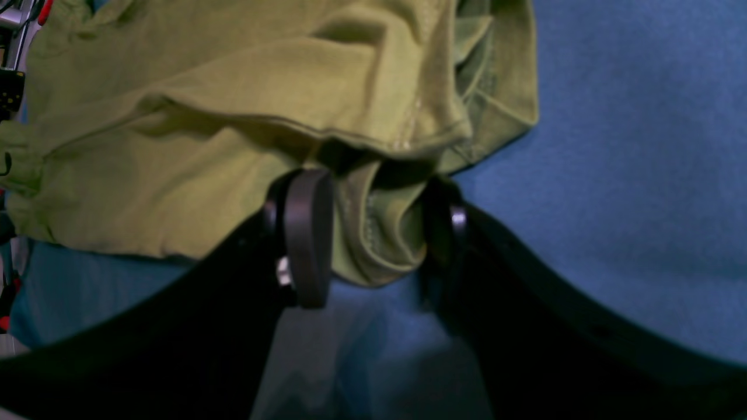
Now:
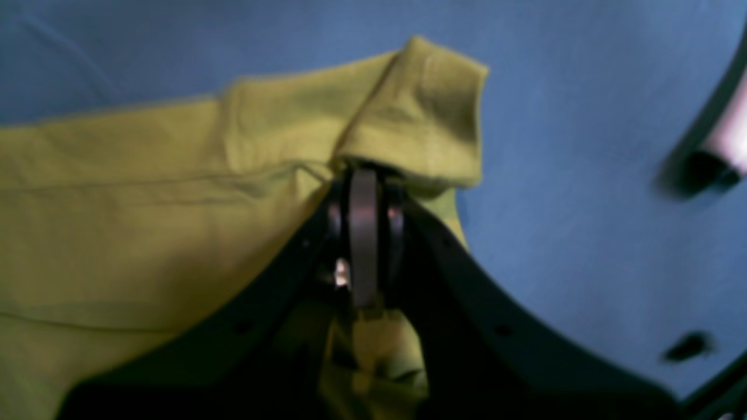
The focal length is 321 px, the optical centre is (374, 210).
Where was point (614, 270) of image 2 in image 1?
out of view
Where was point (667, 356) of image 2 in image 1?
out of view
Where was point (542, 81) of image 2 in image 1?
out of view
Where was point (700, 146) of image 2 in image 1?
out of view
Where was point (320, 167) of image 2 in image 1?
out of view
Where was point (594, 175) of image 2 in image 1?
out of view
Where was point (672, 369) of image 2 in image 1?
out of view
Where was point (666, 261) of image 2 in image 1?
out of view
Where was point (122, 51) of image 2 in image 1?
out of view
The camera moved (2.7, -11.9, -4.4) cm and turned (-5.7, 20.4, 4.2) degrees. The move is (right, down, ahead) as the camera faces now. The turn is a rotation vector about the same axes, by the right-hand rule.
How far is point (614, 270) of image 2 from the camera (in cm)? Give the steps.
Same point in image 1: out of view, so can't triangulate
Depth ≈ 12.2 cm
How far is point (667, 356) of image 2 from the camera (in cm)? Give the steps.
Same point in image 1: out of view, so can't triangulate
Depth ≈ 12.2 cm
